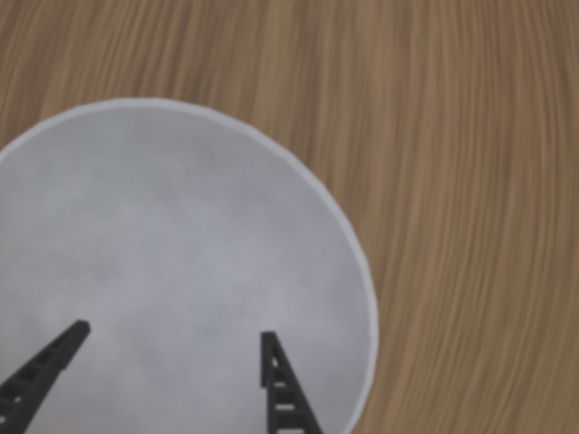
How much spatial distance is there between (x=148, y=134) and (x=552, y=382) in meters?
0.32

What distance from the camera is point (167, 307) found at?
14.8 cm

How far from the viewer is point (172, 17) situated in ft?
0.50

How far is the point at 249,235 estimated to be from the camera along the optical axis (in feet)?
0.48

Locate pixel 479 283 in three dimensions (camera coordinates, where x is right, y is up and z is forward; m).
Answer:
(0.112, -0.037, 0.185)

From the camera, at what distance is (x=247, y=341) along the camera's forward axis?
0.15 m

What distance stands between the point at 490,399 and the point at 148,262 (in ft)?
0.75

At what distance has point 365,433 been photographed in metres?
0.17

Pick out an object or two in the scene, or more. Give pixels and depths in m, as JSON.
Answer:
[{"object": "bowl", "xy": [160, 302], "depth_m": 0.147}]

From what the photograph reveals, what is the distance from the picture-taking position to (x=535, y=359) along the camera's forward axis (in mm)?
198

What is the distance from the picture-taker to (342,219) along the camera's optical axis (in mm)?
114

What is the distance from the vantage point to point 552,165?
0.652 feet

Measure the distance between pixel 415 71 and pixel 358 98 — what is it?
4.1cm

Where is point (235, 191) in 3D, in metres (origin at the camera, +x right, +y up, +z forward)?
(-0.021, 0.010, 0.135)

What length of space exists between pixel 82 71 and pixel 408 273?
0.19 metres
